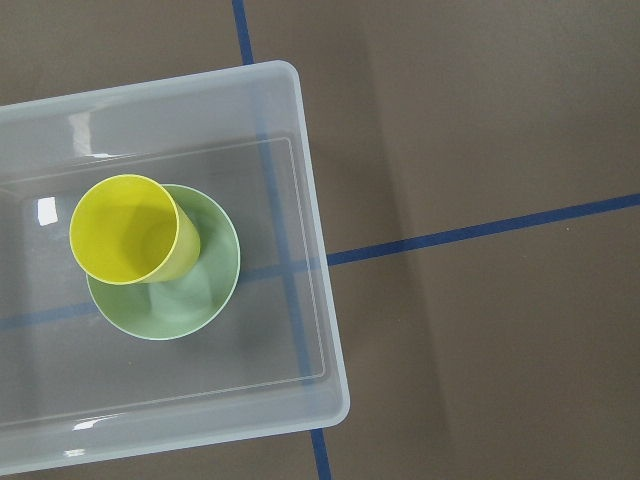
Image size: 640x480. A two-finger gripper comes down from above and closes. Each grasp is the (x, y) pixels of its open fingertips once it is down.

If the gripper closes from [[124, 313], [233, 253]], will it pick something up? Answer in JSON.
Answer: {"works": false, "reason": "slips"}

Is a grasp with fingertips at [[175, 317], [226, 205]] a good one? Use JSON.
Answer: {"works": false, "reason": "slips"}

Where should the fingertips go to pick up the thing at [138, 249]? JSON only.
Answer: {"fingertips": [[114, 291], [162, 178]]}

